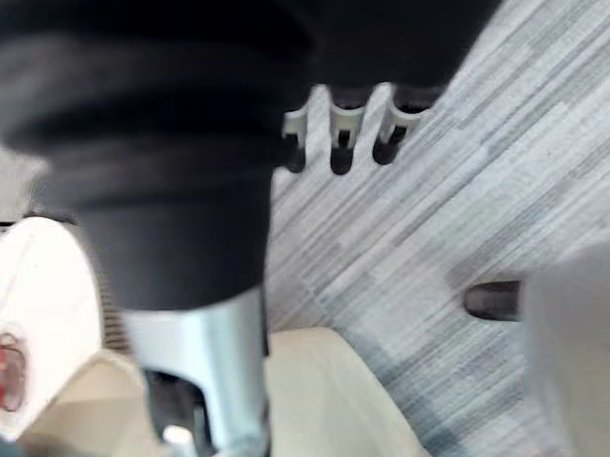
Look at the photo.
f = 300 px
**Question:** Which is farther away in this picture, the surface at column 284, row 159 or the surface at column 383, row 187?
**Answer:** The surface at column 383, row 187.

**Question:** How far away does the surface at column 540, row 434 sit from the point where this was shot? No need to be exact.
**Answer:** 47 centimetres.

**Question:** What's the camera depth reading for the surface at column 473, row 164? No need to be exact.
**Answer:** 59 centimetres.

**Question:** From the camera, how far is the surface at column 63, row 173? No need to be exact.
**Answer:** 5 centimetres.

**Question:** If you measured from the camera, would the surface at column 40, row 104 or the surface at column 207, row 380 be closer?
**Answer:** The surface at column 40, row 104.

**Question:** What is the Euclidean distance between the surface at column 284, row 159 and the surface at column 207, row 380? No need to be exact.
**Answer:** 6 centimetres.

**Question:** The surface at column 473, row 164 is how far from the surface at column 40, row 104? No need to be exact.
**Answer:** 66 centimetres.

